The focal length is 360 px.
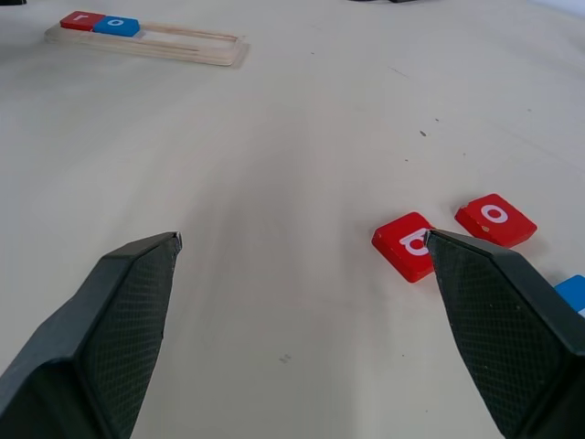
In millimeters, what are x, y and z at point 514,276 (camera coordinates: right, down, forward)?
(43, 11, 68)

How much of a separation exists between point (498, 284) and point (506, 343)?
1.1 centimetres

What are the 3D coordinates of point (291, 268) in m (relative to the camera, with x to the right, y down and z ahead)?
(0.002, 0.023, 0.172)

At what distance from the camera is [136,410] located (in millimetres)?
72

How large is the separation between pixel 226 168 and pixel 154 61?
15.3 cm

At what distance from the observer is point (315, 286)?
0.166 meters

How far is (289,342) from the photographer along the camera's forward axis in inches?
5.74

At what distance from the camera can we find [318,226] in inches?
7.49

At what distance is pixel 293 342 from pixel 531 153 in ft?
0.723

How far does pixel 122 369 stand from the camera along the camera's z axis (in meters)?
0.067

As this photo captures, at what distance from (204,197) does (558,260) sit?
0.189m

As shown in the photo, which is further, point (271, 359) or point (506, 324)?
point (271, 359)

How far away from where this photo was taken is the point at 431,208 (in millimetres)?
205

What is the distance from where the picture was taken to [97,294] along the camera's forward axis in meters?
0.064

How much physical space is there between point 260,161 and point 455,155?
132 millimetres

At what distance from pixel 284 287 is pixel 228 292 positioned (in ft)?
0.082

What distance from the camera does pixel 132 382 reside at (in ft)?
0.229

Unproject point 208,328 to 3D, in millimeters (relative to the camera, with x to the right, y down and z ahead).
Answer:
(-32, 44, 146)

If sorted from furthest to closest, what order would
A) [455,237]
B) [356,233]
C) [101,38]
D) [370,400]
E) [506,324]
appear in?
[101,38]
[356,233]
[370,400]
[455,237]
[506,324]

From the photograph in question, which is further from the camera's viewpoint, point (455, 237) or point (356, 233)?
point (356, 233)

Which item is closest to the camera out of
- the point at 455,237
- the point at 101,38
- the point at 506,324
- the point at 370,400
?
the point at 506,324

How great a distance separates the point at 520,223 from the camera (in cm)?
19.3

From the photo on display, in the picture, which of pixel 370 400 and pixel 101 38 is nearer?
pixel 370 400
